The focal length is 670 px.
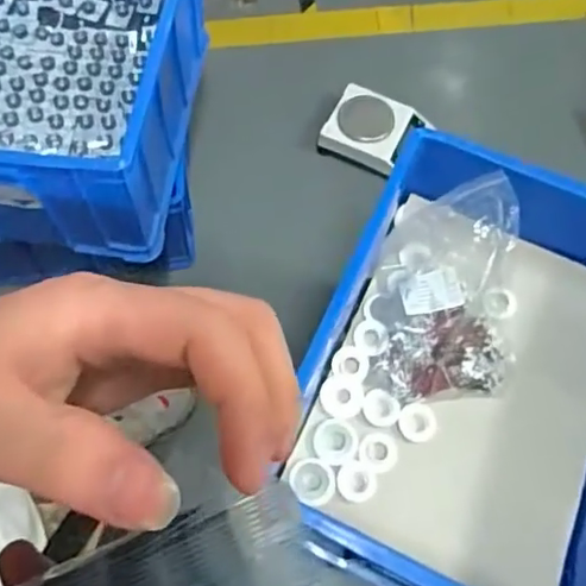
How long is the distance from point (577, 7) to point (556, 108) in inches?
11.28

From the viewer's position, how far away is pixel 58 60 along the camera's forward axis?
1.053 m

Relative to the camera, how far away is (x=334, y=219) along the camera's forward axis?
1536 millimetres

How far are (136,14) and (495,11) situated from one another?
1197 mm

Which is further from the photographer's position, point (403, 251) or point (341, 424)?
point (403, 251)

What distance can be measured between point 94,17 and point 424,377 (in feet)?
2.656

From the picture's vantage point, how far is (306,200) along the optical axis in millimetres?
1557

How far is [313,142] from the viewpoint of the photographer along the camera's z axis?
1.560m

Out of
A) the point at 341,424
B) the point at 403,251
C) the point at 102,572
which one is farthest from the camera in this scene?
the point at 403,251

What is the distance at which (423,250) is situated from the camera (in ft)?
3.285

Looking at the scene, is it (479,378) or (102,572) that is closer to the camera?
(102,572)

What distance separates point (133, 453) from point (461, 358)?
834 millimetres

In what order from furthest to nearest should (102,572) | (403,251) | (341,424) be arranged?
(403,251) → (341,424) → (102,572)

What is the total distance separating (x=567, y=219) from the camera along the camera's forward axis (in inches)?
36.75

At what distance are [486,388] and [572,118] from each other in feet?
4.301

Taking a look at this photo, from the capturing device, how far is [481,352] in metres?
0.947

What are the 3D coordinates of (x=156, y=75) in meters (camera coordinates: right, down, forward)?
(-0.222, -0.354, 1.047)

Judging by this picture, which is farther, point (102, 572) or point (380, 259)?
point (380, 259)

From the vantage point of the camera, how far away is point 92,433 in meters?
0.165

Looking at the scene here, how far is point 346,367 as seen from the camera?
0.946 m

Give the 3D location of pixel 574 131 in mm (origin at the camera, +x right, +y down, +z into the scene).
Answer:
(835, -483, 1944)

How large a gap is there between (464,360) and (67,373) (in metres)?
0.819

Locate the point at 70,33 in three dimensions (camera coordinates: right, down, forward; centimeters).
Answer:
(-37.6, -43.9, 108.1)
